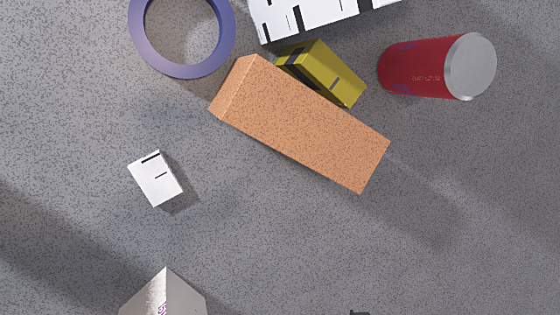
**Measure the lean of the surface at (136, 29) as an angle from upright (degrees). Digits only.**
90

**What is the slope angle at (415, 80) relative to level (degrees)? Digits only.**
90

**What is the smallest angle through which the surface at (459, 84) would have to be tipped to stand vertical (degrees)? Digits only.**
90

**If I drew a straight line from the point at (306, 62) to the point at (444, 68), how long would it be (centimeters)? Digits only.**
13.6

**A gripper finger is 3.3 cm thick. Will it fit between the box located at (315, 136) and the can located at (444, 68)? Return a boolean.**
True

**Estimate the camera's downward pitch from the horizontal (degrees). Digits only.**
68

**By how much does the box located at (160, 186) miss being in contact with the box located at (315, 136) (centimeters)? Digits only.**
6.9

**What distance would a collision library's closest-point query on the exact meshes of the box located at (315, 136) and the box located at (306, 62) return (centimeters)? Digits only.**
0.5

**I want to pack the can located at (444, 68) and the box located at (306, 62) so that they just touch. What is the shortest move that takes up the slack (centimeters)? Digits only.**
6.8

